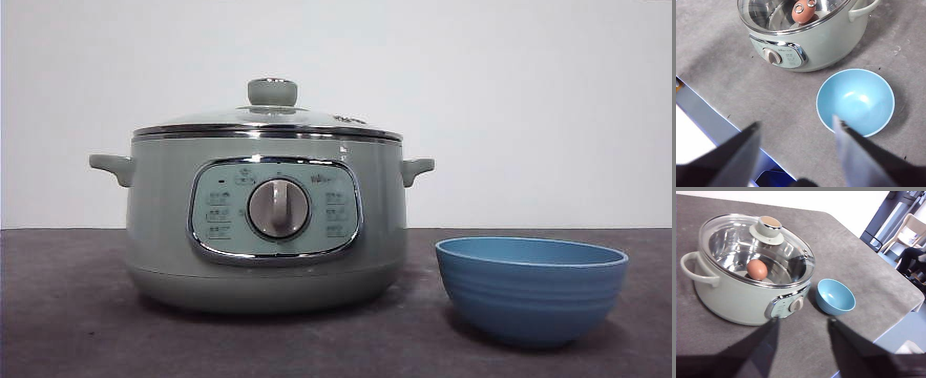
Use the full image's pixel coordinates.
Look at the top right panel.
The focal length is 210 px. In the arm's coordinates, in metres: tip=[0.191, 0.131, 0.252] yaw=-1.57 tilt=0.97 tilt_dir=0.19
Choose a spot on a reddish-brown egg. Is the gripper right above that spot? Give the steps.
Reddish-brown egg: pixel (802, 12)
Spot straight below the gripper: (838, 182)
Error right in the picture: about -0.036 m
Error up in the picture: about 0.303 m
Picture right, in the arm's axes = (cos(yaw), sin(yaw)) = (cos(-1.57), sin(-1.57)) = (0.001, -1.000)
Picture up, in the arm's axes = (-sin(yaw), cos(yaw)) = (1.000, 0.001)
Move = error right * picture right + error up * picture up = -0.036 * (0.001, -1.000) + 0.303 * (1.000, 0.001) = (0.303, 0.036) m
New position = tip + move = (0.191, 0.131) + (0.303, 0.036) = (0.494, 0.167) m
Distance to move = sqrt(0.303^2 + 0.036^2) = 0.305 m
Lined up (within 0.02 m)? 0.305 >= 0.02, so no
